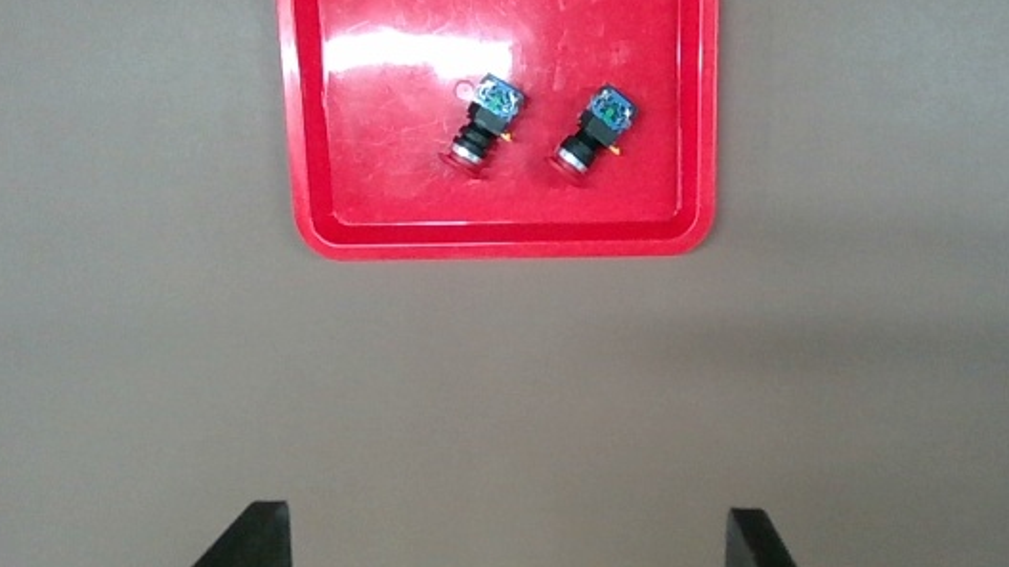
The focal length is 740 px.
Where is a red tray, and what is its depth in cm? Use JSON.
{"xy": [381, 178], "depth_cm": 60.9}
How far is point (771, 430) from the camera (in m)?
0.65
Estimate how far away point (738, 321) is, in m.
0.63
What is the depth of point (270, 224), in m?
0.62
